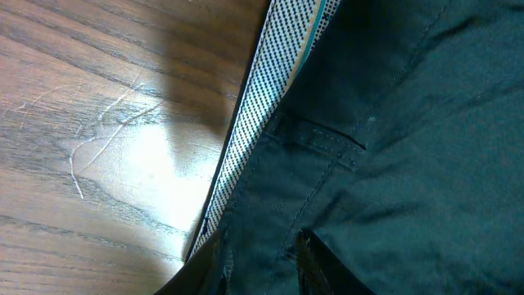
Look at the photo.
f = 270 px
What distance along the pointing axis separates the jaws from the black garment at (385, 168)? Round it. Answer: Approximately 5 cm.
Tell me the sideways distance I'd have to cover to line up with the black garment. Round it. Answer: About 7 cm right.
